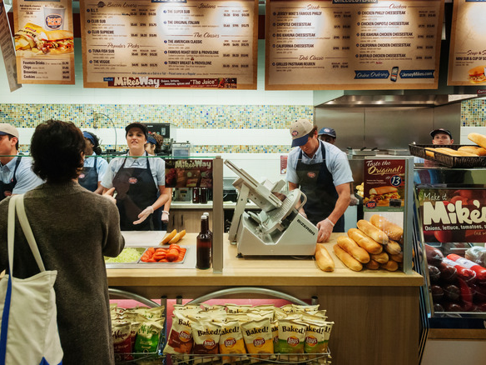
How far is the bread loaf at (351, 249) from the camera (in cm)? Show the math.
Edge pixels: (338, 237), (369, 261)
True size ~ 21.2 cm
Size in the image = sqrt((369 - 338)**2 + (261 - 237)**2) = 39 px
Focal length ~ 390 px
Depth = focal length * true size / size in the image = 390 * 21.2 / 39 = 212.0 cm
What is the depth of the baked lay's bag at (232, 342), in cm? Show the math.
Edge pixels: (225, 322), (234, 362)
True size ~ 18.2 cm
Size in the image = sqrt((234 - 225)**2 + (362 - 322)**2) = 41 px
Depth = focal length * true size / size in the image = 390 * 18.2 / 41 = 173.1 cm
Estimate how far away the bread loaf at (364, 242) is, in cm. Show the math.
Edge pixels: (348, 230), (380, 253)
True size ~ 20.8 cm
Size in the image = sqrt((380 - 348)**2 + (253 - 230)**2) = 39 px
Depth = focal length * true size / size in the image = 390 * 20.8 / 39 = 208.0 cm
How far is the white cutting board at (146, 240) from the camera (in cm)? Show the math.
Edge pixels: (122, 235), (166, 234)
True size ~ 29.8 cm
Size in the image = sqrt((166 - 122)**2 + (235 - 234)**2) = 44 px
Depth = focal length * true size / size in the image = 390 * 29.8 / 44 = 264.1 cm
